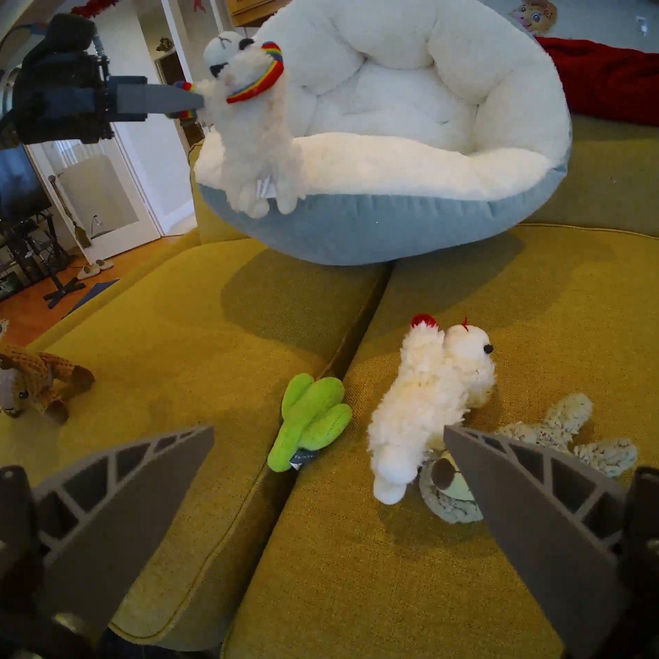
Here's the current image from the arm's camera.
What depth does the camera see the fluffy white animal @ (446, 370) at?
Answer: 256 millimeters.
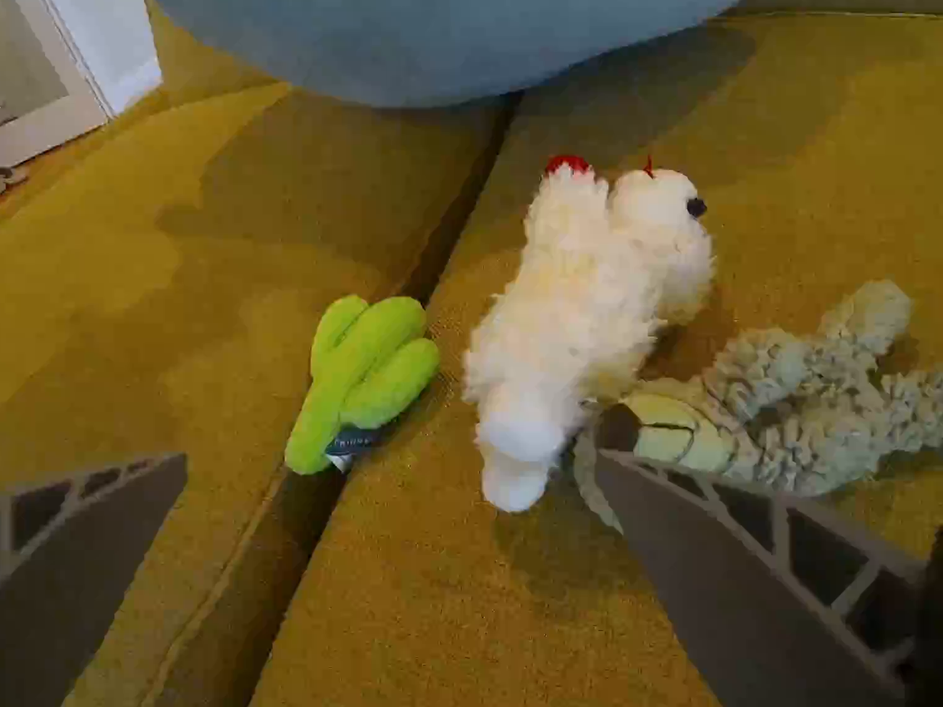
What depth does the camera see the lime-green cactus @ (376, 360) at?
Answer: 301 millimeters.
